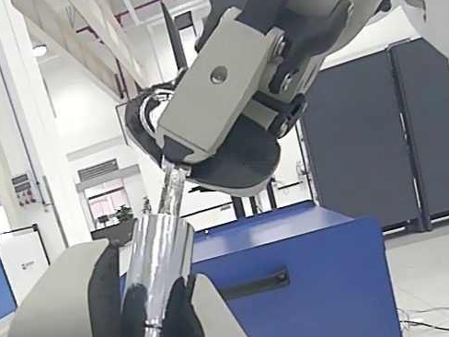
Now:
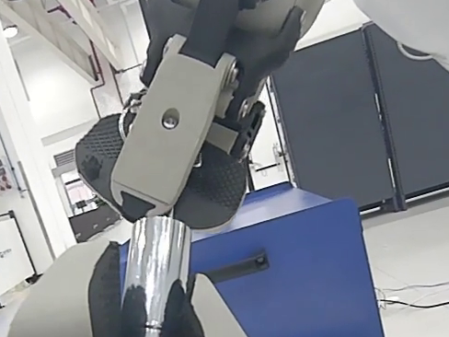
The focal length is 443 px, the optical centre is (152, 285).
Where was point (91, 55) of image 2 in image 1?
[117, 74]
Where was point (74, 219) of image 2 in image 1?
[96, 233]
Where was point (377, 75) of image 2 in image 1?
[403, 95]
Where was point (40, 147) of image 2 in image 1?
[64, 163]
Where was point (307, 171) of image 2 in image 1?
[330, 190]
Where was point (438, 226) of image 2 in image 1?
out of view
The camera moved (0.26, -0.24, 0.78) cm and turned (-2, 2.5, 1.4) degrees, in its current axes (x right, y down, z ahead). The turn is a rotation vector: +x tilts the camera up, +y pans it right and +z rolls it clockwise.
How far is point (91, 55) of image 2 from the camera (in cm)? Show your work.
In image 1: (117, 74)
Lens distortion: small
Corrected for the turn = (117, 74) rotated by (2, -2.5, -1.4) degrees = (91, 55)
Shift in x = 91 - 91 = 0 px, too small to triangulate
Estimated depth ≈ 756.7 cm
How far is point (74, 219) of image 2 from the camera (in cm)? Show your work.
In image 1: (96, 233)
Lens distortion: small
Corrected for the turn = (96, 233) rotated by (2, -2.5, -1.4) degrees = (74, 218)
Shift in y = 218 - 219 = -1 px, too small to triangulate
Estimated depth ≈ 791.2 cm
